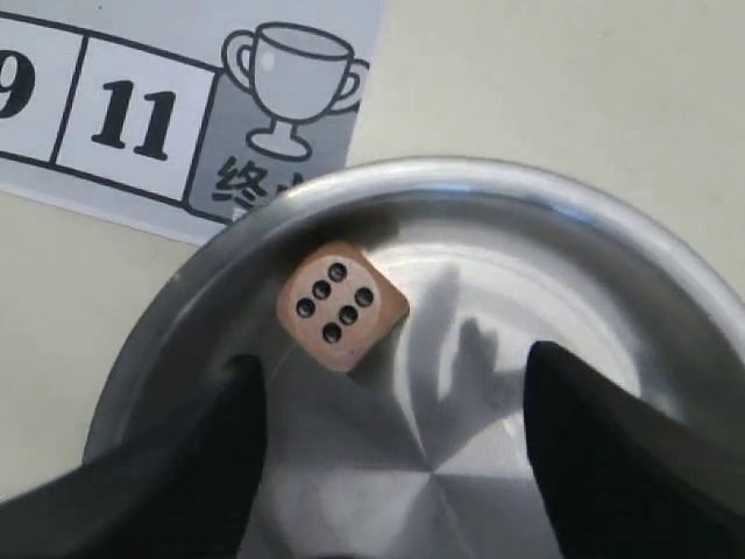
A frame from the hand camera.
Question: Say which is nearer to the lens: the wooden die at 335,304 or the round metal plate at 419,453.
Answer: The wooden die.

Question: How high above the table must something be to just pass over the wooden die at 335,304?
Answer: Approx. 3.1 cm.

